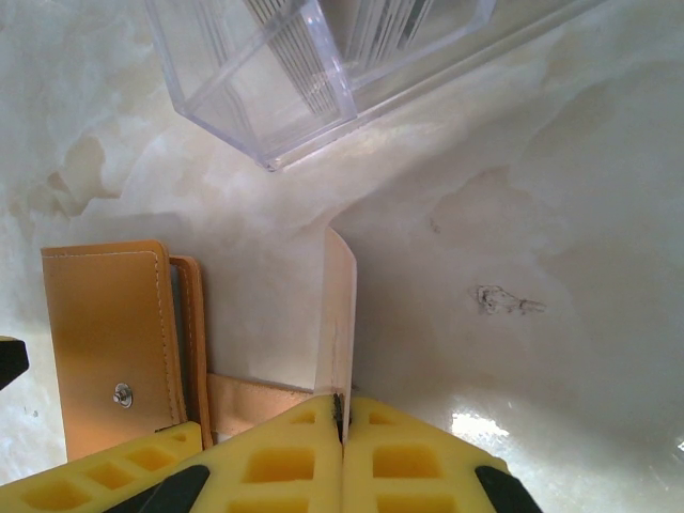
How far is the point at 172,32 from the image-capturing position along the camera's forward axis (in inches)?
5.21

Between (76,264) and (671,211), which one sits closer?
(671,211)

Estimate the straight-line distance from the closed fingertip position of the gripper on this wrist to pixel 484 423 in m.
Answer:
0.037

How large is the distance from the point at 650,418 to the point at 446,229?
0.059 meters

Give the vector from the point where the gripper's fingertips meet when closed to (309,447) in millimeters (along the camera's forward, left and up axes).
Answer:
(-24, 6, 4)

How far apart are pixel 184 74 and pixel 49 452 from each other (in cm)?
19.8

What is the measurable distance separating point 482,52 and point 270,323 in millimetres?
93

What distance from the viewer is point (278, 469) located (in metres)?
0.072

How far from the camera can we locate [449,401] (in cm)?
10.8

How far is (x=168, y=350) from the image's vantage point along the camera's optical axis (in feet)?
0.428

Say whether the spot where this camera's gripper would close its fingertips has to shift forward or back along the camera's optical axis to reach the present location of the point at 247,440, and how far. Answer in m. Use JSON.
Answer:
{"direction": "back", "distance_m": 0.022}

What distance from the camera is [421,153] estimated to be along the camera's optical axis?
0.102 meters

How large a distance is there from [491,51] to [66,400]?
18.9 cm

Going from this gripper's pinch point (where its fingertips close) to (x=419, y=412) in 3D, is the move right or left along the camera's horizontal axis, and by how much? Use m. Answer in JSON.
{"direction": "right", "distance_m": 0.020}

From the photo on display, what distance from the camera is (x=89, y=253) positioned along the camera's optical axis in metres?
0.143

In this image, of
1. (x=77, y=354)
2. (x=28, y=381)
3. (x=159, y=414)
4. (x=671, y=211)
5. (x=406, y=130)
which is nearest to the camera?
(x=671, y=211)

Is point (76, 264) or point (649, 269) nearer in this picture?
point (649, 269)

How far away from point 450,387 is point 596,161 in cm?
6.2

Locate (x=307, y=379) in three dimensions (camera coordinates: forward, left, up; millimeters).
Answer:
(128, 11, -36)

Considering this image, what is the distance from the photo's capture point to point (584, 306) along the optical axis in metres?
0.091

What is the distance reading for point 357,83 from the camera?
0.351ft

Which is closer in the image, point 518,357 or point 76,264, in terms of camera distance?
point 518,357

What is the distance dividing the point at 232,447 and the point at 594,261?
0.264ft

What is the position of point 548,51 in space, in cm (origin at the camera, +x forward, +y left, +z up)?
(8.7, -4.3, 4.4)

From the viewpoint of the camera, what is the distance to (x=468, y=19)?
0.093m

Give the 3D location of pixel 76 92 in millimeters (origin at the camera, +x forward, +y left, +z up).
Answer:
(158, 101, 64)

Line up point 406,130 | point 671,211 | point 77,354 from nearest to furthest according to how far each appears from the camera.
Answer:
point 671,211
point 406,130
point 77,354
